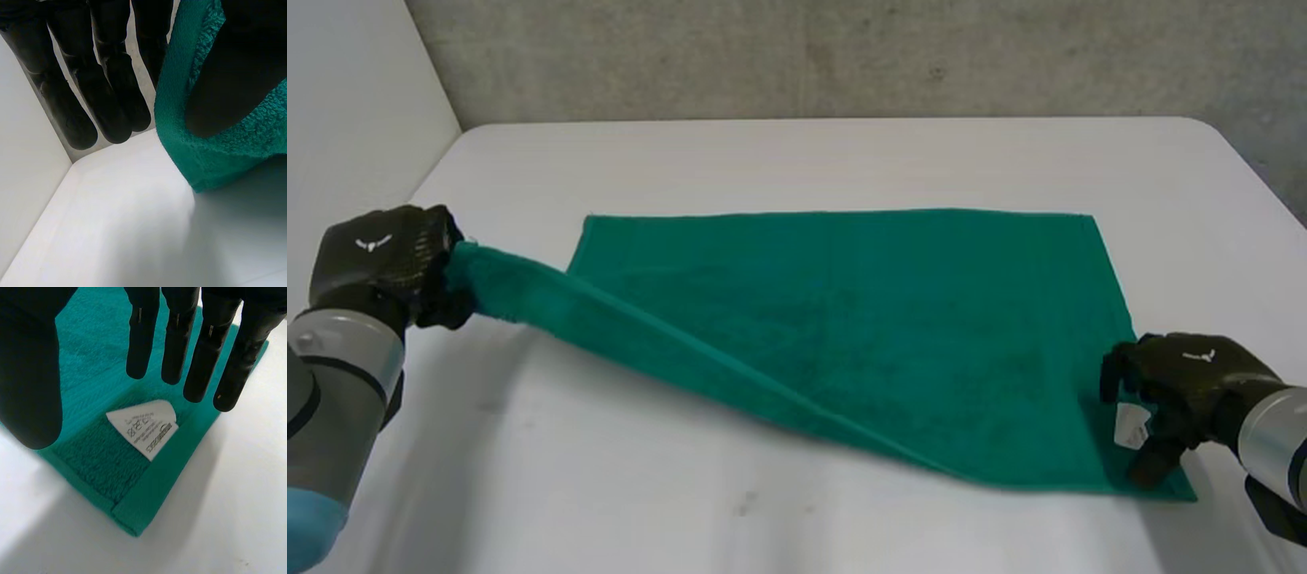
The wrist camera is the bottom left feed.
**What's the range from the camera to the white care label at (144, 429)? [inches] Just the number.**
8.0

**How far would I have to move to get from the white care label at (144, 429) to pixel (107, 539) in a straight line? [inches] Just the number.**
3.6

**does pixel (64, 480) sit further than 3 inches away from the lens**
Yes.

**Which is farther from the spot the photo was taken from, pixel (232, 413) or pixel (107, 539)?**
pixel (232, 413)

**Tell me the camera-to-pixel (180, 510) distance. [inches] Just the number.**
6.8

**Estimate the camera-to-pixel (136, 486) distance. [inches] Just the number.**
6.7

